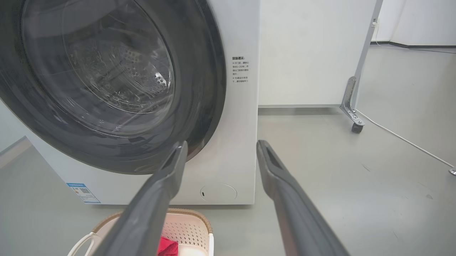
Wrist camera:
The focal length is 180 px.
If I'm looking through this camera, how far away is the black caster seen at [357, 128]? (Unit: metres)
Estimated at 0.865 m.
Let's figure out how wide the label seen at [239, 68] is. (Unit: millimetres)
37 mm or so.
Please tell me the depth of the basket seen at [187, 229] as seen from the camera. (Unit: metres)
It's about 0.448 m away.
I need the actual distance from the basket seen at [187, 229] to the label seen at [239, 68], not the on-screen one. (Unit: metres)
Estimated: 0.405 m.
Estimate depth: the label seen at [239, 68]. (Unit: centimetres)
Estimated at 34.2 cm.
